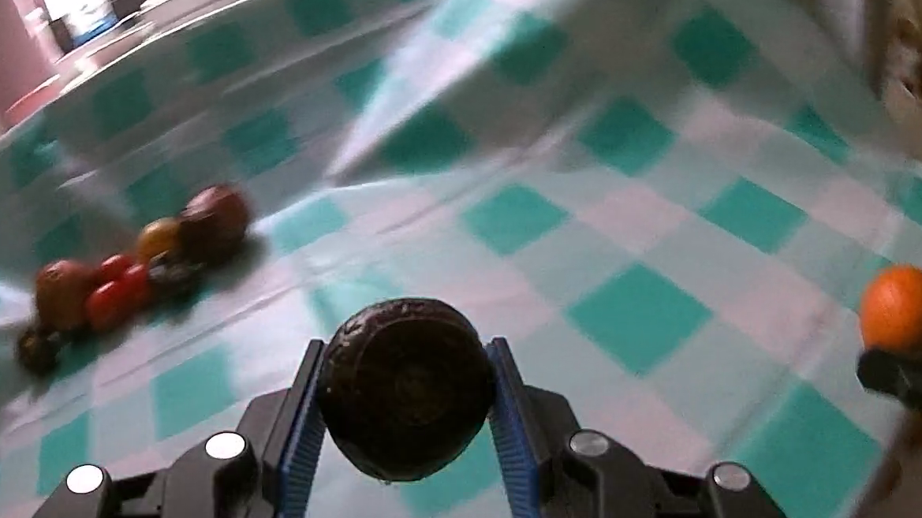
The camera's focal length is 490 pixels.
Tell me: the dark round fruit or the green-and-white checked tablecloth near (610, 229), which is nearer the camera?
1. the green-and-white checked tablecloth 2. the dark round fruit
Answer: 2. the dark round fruit
Quick check: width of the dark round fruit?
1. 0.9 inches 2. 1.6 inches
Answer: 2. 1.6 inches
